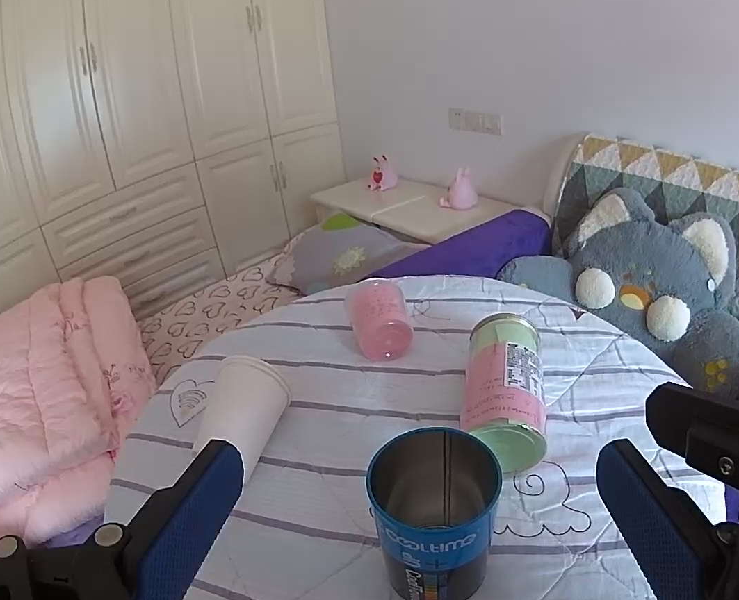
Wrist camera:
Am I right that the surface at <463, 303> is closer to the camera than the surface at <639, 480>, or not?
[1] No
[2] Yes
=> [1]
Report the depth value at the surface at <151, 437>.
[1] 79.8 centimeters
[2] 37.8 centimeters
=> [2]
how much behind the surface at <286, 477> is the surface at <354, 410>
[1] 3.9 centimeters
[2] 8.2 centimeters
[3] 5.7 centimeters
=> [3]
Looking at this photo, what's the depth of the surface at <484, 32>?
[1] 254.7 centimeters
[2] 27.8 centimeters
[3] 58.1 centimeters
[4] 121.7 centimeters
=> [4]
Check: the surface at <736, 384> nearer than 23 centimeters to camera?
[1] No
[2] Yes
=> [1]
